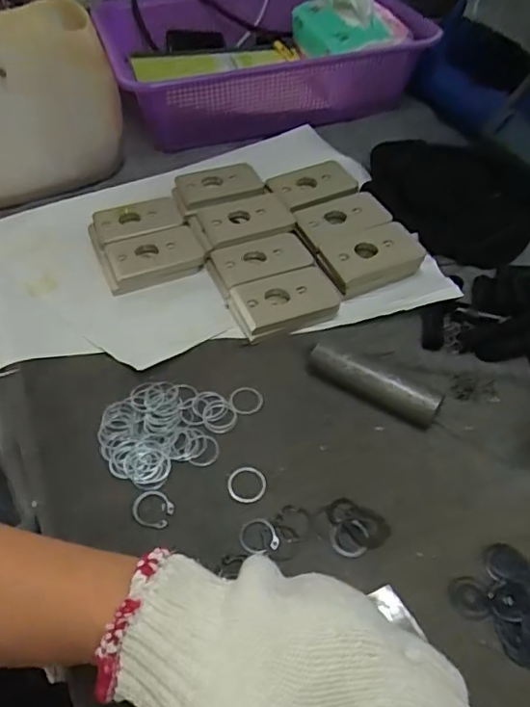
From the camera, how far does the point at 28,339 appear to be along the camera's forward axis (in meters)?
0.43

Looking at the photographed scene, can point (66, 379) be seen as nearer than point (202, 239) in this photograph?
Yes

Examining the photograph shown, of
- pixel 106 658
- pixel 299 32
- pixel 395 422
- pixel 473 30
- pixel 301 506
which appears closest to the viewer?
pixel 106 658

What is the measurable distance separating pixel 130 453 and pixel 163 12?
0.57 meters

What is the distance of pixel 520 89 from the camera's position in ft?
1.76

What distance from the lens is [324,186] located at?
0.52 meters

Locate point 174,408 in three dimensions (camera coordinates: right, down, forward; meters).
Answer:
(-0.062, 0.038, 0.387)

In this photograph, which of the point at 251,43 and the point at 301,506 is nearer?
the point at 301,506

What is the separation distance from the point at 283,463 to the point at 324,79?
1.420ft

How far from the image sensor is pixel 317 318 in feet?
1.43

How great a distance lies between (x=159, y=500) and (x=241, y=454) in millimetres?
59

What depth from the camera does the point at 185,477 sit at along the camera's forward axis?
35.3 cm

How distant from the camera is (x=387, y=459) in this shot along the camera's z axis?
1.194 ft

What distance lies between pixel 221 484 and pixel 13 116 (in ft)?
1.26

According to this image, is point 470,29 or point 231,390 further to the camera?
point 470,29

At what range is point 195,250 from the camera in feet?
1.57

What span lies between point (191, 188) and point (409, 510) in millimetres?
345

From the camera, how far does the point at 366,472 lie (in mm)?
357

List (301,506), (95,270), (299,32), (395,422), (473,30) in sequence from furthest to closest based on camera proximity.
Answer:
(299,32)
(473,30)
(95,270)
(395,422)
(301,506)

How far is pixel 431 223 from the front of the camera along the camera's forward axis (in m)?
0.51

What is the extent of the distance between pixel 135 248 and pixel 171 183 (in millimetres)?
102

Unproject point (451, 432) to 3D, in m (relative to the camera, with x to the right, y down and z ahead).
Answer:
(0.127, 0.054, 0.381)

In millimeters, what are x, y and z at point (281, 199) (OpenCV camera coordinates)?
(15, -139, 505)
